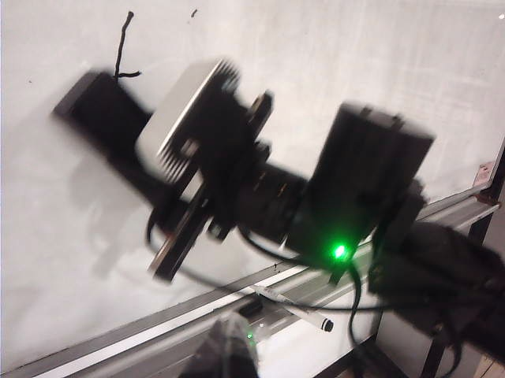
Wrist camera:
**lateral offset of the stroke at (121, 48) from the gripper fingers?
(A) 4.2 inches right
(B) 4.2 inches left**
B

**If the gripper were to line up with the eraser at (93, 100), would it shift left or right?
(A) left
(B) right**
A

**If we only count the gripper's forward direction, how far is the eraser at (93, 100) from the fingertips?
(A) 4.0 inches
(B) 8.3 inches**
B

**How far forward, along the gripper's axis, is the stroke at (121, 48) from the tips of the jaws?
(A) 42.0 inches
(B) 20.3 inches
(C) 9.8 inches**
C

